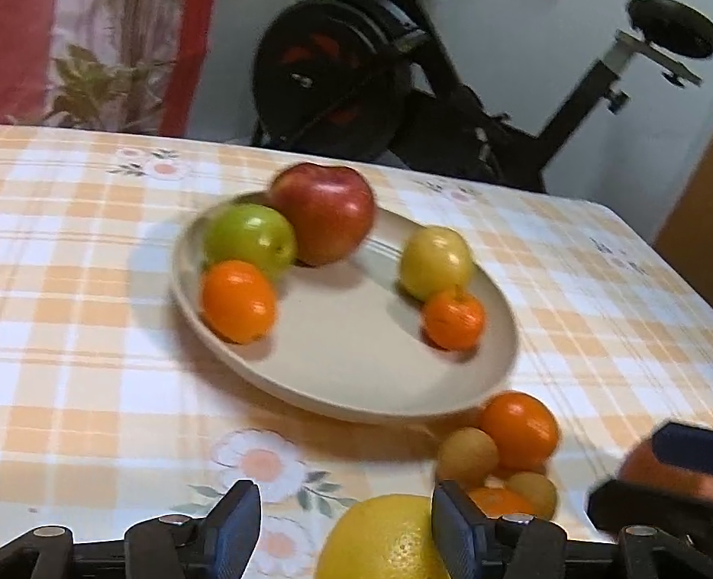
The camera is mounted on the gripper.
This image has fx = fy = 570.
Between the point at (x=53, y=135) and the point at (x=694, y=506), the one that lies farther from the camera is the point at (x=53, y=135).
Between the point at (x=294, y=139) and the point at (x=472, y=109), the one that lies farther from the camera is the point at (x=294, y=139).
Between the point at (x=421, y=370) and the point at (x=69, y=54), the one that lies farther from the camera is the point at (x=69, y=54).
